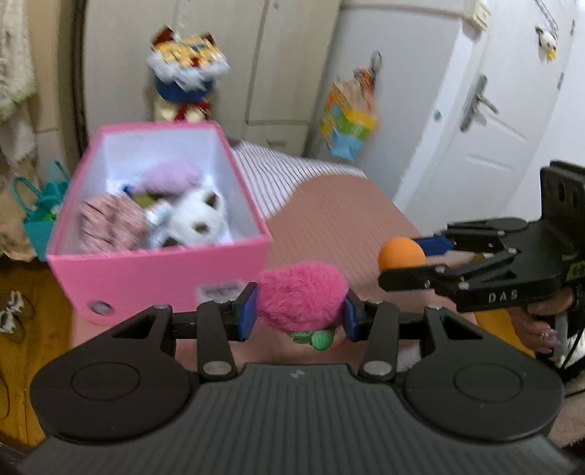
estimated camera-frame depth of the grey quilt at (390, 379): Not found.
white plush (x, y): (199, 216)
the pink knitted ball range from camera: 0.254 m.
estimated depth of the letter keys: Not in the image.
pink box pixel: (161, 271)
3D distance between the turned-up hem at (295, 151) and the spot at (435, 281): Not in frame.
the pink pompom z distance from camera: 0.129 m.
